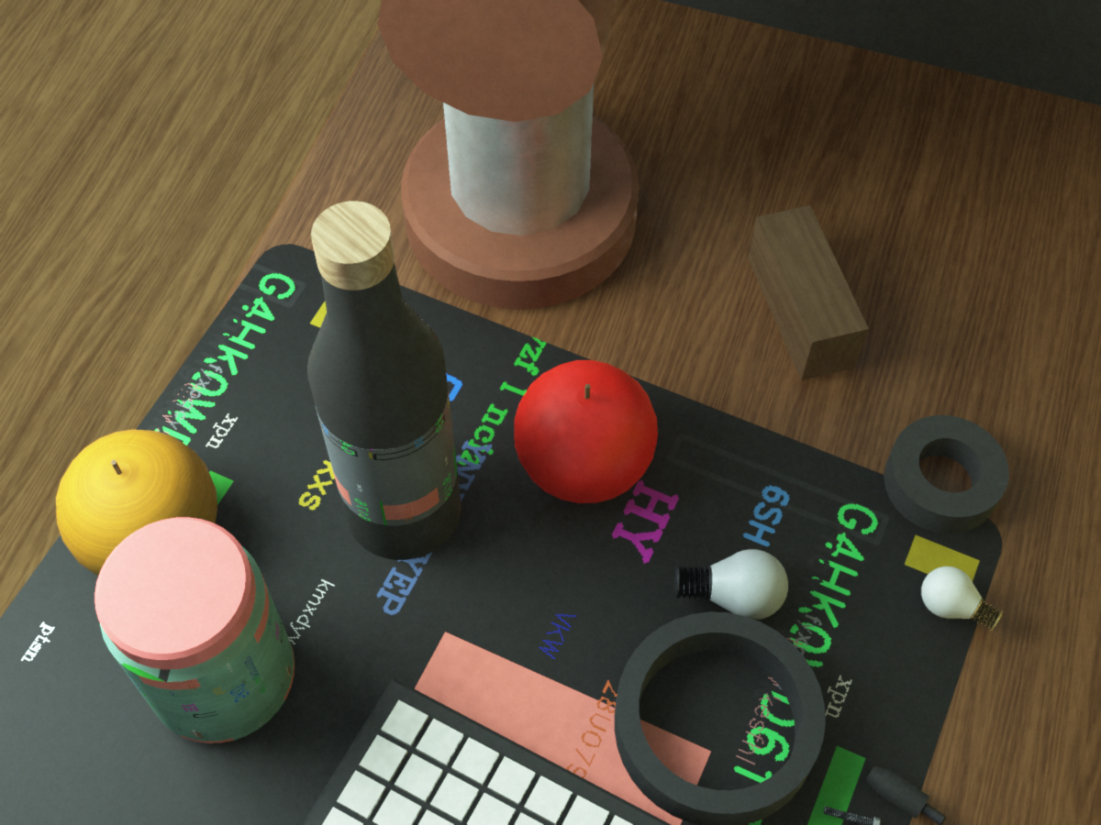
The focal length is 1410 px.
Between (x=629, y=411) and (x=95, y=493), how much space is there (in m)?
0.257

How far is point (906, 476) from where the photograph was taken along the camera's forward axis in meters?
0.722

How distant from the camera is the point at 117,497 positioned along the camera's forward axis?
65.9cm

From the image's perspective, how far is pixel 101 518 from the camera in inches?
25.90

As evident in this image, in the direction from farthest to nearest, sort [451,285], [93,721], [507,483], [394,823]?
[451,285] > [507,483] > [93,721] > [394,823]

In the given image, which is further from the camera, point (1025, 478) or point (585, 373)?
point (1025, 478)

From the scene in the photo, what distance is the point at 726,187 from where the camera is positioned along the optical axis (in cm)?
84.5

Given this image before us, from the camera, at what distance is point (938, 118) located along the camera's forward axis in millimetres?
873

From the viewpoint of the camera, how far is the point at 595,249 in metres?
0.778

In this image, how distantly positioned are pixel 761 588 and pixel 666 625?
4.9 cm

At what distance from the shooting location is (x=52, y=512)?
5.309 feet

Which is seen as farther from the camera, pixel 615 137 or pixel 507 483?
pixel 615 137

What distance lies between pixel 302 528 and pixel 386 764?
140mm

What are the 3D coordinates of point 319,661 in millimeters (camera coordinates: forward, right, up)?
(690, -113, -122)

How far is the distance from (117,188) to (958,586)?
1.459 meters

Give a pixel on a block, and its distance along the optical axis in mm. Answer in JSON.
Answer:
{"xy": [806, 292], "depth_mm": 758}

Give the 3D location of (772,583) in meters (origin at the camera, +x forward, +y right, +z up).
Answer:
(0.678, 0.107, -0.082)

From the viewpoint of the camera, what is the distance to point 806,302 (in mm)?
755
